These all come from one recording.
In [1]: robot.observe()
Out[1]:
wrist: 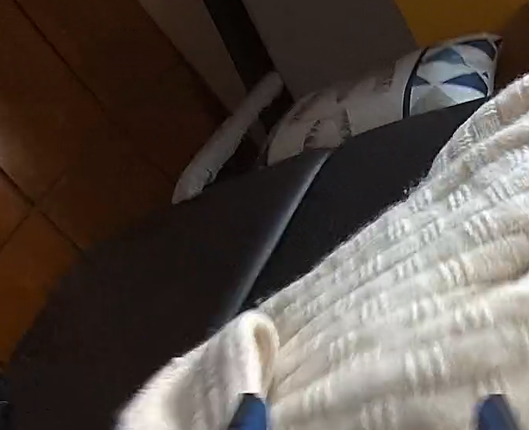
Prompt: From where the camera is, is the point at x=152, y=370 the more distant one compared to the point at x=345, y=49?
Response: no

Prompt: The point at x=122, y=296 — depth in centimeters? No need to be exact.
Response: 57

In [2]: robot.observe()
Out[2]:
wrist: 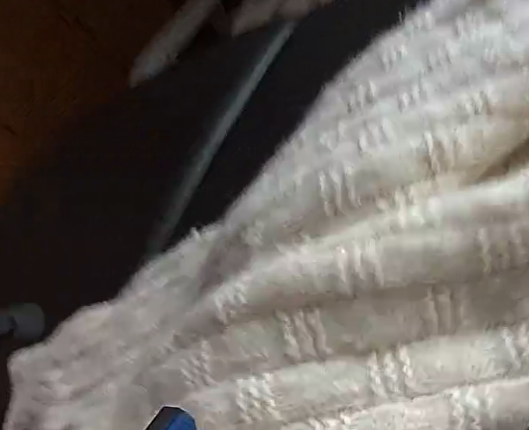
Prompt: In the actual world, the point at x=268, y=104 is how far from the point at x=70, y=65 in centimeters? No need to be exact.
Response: 104

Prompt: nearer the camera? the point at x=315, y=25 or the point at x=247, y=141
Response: point at x=247, y=141

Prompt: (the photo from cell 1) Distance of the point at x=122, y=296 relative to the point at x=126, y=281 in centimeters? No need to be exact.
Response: 3

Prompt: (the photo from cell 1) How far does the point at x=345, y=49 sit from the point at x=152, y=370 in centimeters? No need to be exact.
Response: 83

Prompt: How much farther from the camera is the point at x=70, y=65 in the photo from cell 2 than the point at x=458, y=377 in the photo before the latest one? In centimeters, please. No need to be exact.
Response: 109

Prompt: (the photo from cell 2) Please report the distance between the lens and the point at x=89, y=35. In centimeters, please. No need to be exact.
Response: 127

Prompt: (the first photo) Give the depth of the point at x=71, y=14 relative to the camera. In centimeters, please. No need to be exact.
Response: 131

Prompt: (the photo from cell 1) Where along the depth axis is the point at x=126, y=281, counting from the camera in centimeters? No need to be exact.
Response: 60

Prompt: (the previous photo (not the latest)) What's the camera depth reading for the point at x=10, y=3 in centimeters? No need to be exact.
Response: 117

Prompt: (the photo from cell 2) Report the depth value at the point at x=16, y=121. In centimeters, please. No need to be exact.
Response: 110

